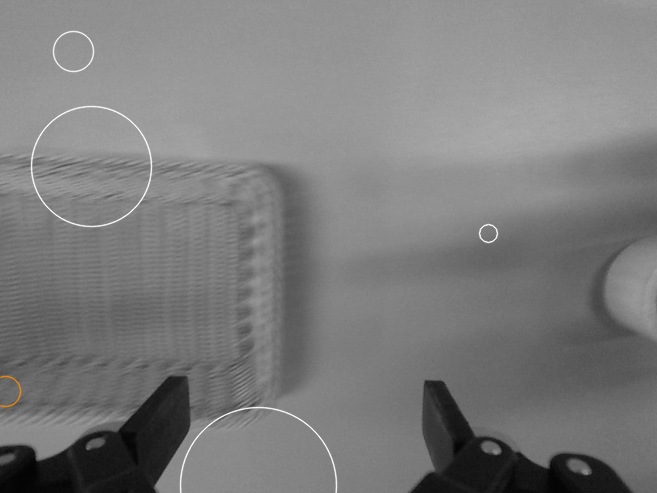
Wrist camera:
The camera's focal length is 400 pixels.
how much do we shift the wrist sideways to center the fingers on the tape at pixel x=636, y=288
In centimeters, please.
31.0 centimetres right.
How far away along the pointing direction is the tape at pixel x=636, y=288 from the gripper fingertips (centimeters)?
Roughly 22.5 centimetres.
